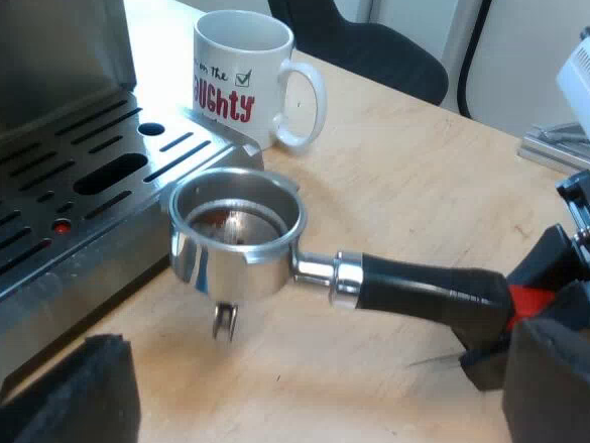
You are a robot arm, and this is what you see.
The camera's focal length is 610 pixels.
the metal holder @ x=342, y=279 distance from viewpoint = 27.3 centimetres
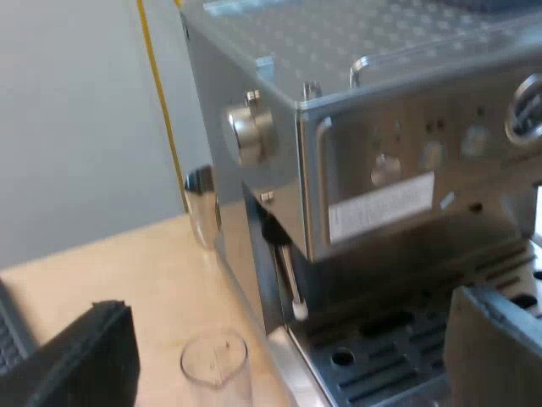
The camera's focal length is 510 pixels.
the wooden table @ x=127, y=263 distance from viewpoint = 67.5 centimetres
